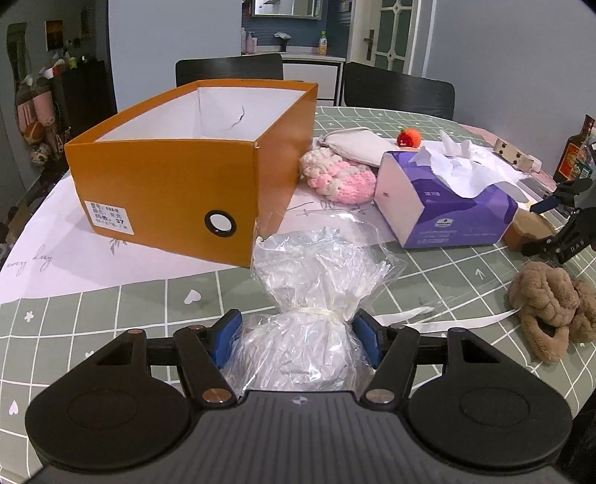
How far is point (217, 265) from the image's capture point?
0.804 feet

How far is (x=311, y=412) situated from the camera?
5.6 centimetres

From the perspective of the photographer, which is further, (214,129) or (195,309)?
(214,129)

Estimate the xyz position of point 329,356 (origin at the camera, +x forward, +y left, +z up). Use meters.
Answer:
(0.115, -0.013, -0.047)

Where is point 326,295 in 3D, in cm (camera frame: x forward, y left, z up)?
(13.1, -1.3, -2.2)

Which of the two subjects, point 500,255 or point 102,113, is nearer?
point 500,255

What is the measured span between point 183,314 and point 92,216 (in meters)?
0.165

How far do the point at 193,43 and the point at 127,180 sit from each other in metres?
1.780

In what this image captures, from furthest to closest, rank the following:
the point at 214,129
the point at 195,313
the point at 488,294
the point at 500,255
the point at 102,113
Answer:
the point at 102,113 → the point at 214,129 → the point at 500,255 → the point at 488,294 → the point at 195,313

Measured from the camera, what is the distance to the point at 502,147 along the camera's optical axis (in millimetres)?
551

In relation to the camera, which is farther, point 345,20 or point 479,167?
point 345,20

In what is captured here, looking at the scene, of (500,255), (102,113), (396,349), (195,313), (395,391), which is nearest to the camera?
(395,391)

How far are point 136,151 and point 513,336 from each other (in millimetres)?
361

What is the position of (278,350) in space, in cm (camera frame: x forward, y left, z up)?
(11.6, 0.9, -4.5)

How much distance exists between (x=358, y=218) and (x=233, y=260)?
0.487 ft

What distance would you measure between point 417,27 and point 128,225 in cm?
146.8

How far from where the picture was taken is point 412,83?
73.5 cm

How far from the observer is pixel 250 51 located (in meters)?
1.809

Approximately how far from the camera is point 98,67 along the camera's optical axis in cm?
205.3

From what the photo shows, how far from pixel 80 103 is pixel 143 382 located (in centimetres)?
327.5

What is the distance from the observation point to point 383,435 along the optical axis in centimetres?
4.7

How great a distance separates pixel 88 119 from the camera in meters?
2.112

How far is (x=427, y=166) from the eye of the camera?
244 mm
